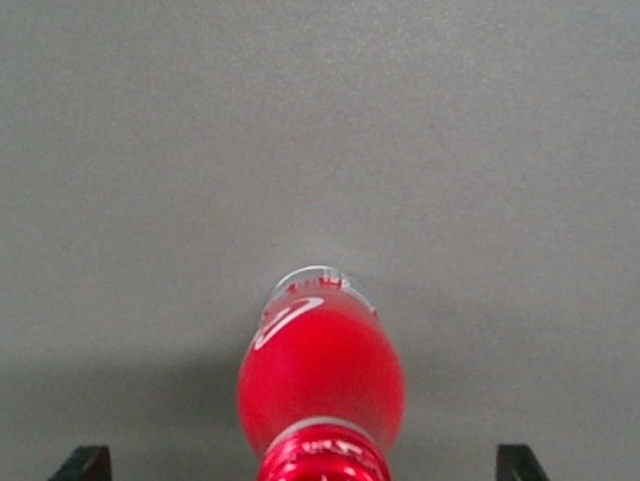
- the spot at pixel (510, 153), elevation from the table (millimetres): 0
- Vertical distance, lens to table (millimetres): 300
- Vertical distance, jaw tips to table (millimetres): 149
